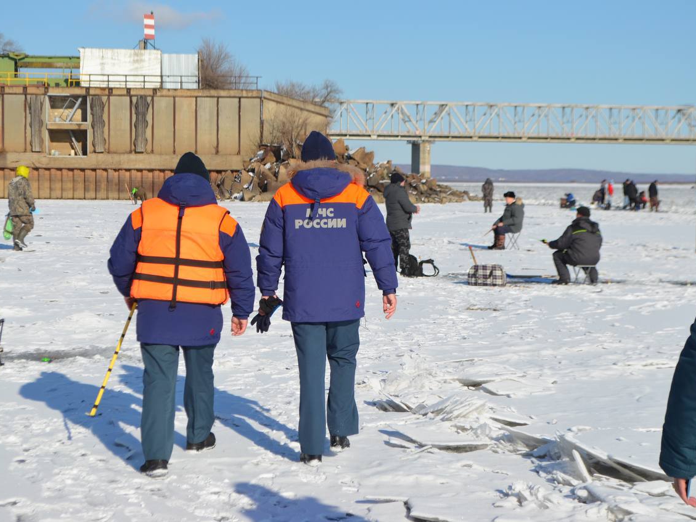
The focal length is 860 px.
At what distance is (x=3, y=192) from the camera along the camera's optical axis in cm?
4227

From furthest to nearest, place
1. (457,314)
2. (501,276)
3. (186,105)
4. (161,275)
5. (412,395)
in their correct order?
(186,105) → (501,276) → (457,314) → (412,395) → (161,275)

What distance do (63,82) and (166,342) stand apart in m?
44.4

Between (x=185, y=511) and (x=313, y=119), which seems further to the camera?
(x=313, y=119)

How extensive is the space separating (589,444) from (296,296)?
187cm

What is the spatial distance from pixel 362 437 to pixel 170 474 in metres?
1.31

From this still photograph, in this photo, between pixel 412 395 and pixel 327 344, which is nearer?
pixel 327 344

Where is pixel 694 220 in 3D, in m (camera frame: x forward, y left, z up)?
(32.22, -12.85, 1.51)

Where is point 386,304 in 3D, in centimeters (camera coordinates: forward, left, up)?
(505, -22, -25)

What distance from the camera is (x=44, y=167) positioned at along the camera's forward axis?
1649 inches

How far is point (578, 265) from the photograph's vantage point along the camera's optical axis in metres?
13.0

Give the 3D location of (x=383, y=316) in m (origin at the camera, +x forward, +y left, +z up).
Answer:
(10.40, -0.42, -0.67)

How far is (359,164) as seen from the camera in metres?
42.8

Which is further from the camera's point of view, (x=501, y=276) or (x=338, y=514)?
(x=501, y=276)

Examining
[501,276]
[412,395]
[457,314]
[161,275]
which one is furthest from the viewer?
[501,276]

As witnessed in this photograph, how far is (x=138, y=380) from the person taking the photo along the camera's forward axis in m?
6.92

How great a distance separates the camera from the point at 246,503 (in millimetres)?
4175

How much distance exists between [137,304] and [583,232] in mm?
9260

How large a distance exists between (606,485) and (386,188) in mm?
9984

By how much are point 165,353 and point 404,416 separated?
1969 mm

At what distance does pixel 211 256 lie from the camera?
183 inches

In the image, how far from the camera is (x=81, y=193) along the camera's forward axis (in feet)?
138

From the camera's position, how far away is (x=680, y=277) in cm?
1442
